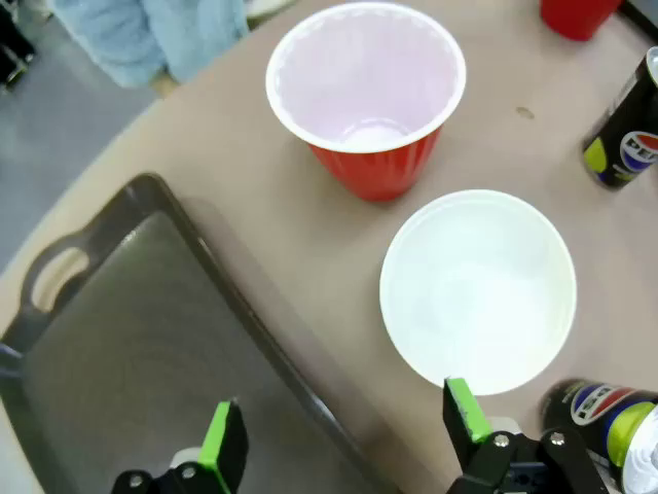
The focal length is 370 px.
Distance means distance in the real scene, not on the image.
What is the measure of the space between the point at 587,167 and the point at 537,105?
0.07 metres

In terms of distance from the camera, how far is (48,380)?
243 mm

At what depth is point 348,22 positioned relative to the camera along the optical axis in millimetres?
190

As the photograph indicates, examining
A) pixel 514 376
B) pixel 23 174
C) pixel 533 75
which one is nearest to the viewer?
pixel 514 376

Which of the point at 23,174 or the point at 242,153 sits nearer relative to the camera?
the point at 242,153

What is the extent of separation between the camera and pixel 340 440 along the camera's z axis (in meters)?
0.22

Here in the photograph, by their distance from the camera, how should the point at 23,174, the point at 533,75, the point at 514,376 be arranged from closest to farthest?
the point at 514,376 < the point at 533,75 < the point at 23,174

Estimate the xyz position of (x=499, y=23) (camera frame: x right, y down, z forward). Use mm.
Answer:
(174, -226, 286)

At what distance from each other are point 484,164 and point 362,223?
0.351ft

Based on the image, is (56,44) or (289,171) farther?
(56,44)

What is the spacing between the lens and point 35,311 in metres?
0.26

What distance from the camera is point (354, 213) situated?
0.26 metres

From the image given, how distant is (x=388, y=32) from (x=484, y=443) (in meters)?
0.21

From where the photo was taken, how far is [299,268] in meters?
0.25

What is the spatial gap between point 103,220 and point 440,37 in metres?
0.27

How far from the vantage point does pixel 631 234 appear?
0.24 m

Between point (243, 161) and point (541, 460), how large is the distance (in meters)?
0.26

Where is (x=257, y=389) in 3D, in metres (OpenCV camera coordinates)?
(-0.042, 0.089, 0.234)

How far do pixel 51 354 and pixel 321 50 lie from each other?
12.15 inches

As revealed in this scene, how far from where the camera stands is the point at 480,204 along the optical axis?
0.711 ft

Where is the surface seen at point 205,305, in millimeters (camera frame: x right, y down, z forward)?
(-80, 35, 248)

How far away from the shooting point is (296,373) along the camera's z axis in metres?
0.23

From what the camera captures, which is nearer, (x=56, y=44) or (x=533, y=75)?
(x=533, y=75)
